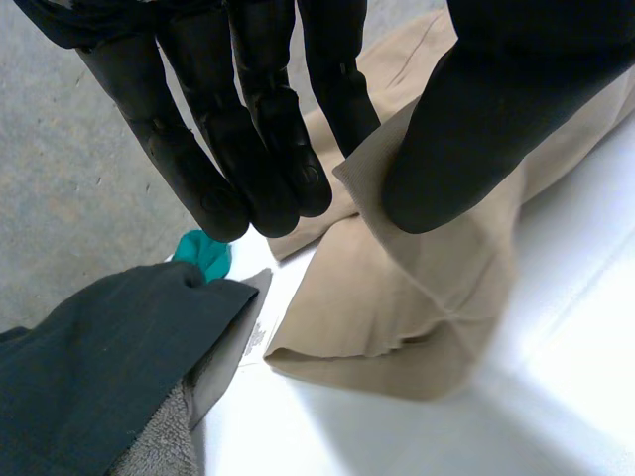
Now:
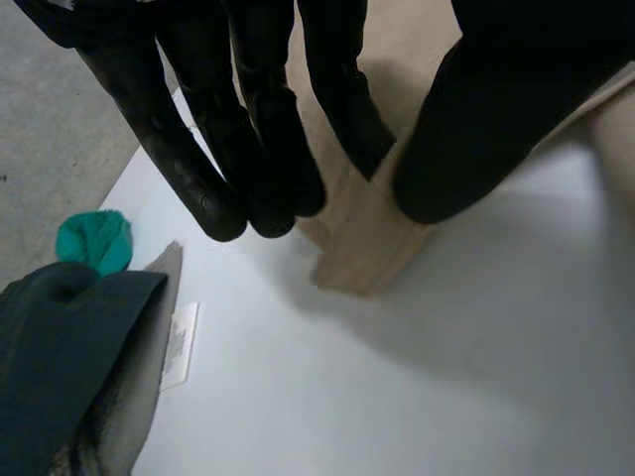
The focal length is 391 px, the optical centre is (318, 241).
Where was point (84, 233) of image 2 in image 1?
[199, 244]
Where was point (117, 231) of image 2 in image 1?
[223, 249]
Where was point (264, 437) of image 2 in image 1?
[310, 404]
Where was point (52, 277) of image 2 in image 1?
[181, 269]
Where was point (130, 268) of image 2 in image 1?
[228, 278]
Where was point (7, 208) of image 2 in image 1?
[142, 210]
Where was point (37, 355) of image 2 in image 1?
[171, 317]
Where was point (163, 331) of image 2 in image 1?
[249, 327]
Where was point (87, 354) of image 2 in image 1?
[203, 326]
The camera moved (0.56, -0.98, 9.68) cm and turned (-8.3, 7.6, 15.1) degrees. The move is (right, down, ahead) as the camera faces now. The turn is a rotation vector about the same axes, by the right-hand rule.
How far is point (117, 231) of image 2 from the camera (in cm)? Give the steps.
Same point in image 1: (223, 249)
Lens distortion: small
Corrected for the turn = (223, 249) rotated by (8.3, -7.6, -15.1) degrees = (164, 225)
Disparity in x = 164 - 117 = 47 px
Pixels from centre = 164 - 318 = -154 px
Depth = (focal length * move right - pixels from centre * move ahead) / disparity = (391 * 0.56 - (-154) * 9.68) / 47 = (218.96 - (-1490.72)) / 47 = 1709.68 / 47 = 36.4 cm
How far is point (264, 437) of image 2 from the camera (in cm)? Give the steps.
Same point in image 1: (310, 404)
Lens distortion: small
Corrected for the turn = (310, 404) rotated by (8.3, -7.6, -15.1) degrees = (294, 345)
Disparity in y = 345 - 437 = -92 px
Pixels from centre = 345 - 241 = 104 px
Depth = (focal length * move down - pixels from centre * move ahead) / disparity = (391 * (-0.98) - 104 * 9.68) / (-92) = (-383.18 - 1006.72) / (-92) = -1389.9 / (-92) = 15.1 cm
